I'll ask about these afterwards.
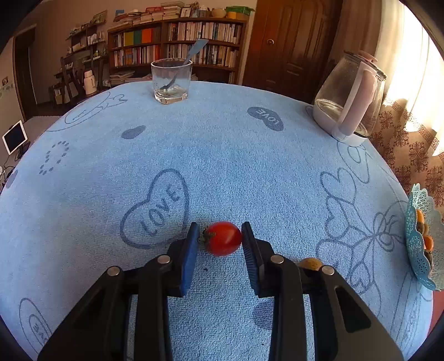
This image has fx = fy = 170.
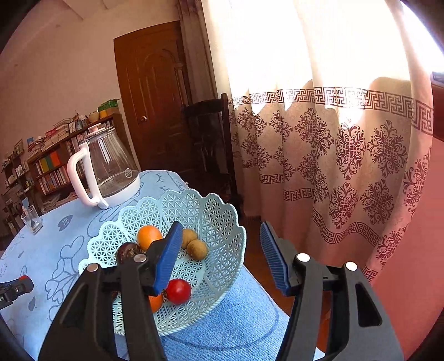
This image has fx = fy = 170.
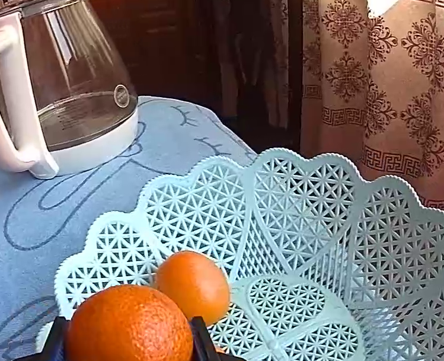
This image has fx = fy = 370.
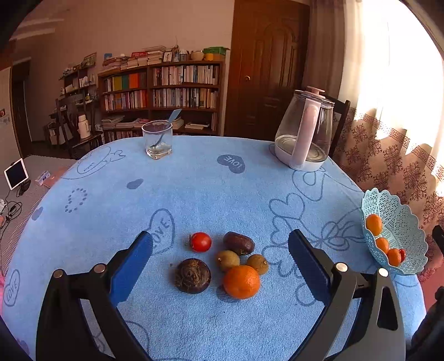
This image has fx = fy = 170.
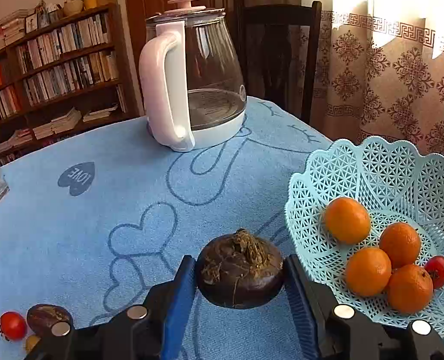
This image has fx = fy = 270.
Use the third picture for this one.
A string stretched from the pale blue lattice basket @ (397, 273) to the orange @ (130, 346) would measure 16 cm.
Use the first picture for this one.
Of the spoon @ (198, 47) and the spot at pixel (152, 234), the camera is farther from the spoon @ (198, 47).
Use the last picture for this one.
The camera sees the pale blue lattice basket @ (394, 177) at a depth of 24 cm.
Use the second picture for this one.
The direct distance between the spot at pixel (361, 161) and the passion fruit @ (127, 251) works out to 50 cm.
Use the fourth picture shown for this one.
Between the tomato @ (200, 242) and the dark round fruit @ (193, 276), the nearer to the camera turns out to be the dark round fruit.
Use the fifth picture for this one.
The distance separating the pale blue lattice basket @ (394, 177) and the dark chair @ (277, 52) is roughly 101 cm.
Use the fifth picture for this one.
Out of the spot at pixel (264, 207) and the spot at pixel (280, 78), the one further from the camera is the spot at pixel (280, 78).
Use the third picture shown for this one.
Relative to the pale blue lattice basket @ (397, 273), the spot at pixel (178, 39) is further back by 165 cm.
